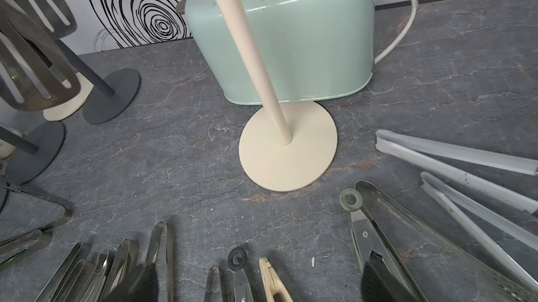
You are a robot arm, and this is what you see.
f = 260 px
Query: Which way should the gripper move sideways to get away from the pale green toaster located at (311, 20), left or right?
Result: Left
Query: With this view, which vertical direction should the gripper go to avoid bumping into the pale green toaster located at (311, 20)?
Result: Down
